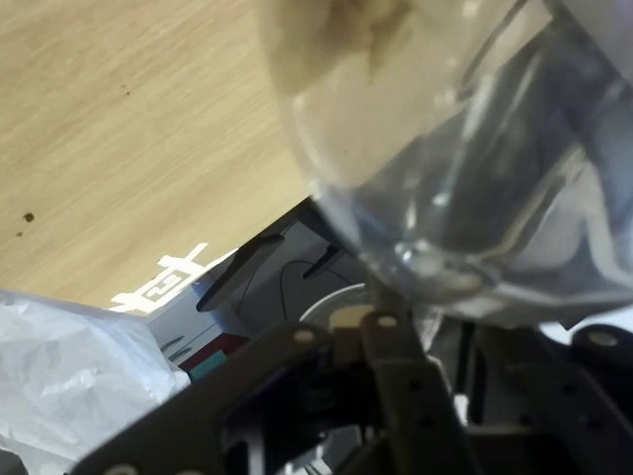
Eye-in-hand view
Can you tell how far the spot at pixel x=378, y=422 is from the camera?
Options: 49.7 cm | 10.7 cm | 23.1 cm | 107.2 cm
10.7 cm
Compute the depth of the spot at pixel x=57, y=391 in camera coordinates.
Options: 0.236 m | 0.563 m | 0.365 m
0.563 m
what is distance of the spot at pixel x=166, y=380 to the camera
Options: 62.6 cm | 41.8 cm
62.6 cm
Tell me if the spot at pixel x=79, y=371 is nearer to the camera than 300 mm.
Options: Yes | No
No
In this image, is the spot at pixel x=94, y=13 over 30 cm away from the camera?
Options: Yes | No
No
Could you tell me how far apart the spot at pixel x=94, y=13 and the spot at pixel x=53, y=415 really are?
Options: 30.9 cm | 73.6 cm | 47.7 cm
47.7 cm
